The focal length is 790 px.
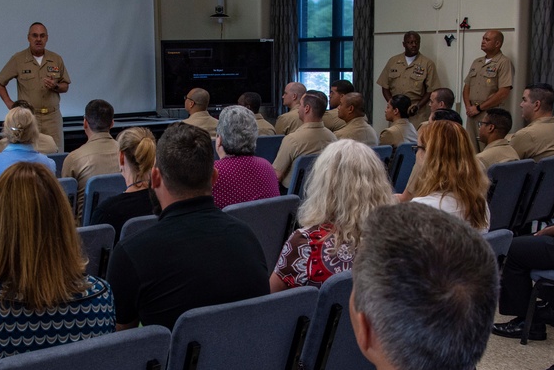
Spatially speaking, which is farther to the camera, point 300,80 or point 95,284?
point 300,80

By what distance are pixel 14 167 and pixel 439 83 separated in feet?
24.3

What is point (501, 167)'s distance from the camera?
482 cm

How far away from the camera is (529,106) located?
20.8 ft

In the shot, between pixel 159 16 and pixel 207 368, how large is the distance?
9.02m

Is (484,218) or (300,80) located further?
(300,80)

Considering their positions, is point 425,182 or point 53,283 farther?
point 425,182

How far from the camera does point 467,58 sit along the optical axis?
347 inches

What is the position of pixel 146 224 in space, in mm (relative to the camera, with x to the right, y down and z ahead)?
(-553, 167, 3318)

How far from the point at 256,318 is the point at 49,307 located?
1.88 feet

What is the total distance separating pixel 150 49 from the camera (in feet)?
34.9

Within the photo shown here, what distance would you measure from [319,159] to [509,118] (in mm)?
2982

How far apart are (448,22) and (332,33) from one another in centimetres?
190

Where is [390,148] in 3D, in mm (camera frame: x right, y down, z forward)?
(873, -279, 6249)

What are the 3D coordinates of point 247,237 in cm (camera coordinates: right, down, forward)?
(-10, 17, 258)

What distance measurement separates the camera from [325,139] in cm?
593

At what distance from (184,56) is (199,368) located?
8431mm

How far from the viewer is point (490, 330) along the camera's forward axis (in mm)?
1205

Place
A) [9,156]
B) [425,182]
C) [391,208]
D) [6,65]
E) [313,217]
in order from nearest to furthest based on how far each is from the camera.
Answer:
[391,208], [313,217], [425,182], [9,156], [6,65]

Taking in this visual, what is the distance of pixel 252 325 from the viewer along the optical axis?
87.3 inches

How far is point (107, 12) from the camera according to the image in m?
10.1

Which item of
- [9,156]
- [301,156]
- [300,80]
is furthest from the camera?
[300,80]

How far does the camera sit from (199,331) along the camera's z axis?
82.1 inches
